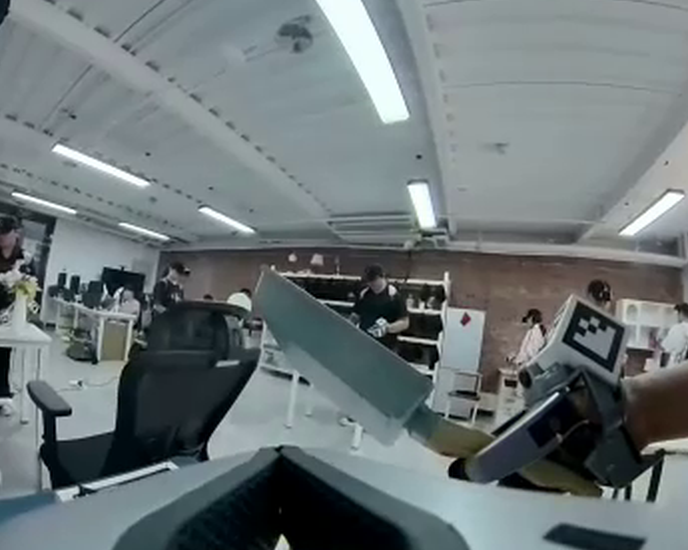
depth separation pixel [383, 66] to pixel [513, 148] (meters): 1.19
depth to pixel [184, 349] (meters): 0.68
distance to pixel [469, 146] minus distance to pixel [134, 437] (meters): 2.27
pixel [459, 58] camera range (meters): 1.85
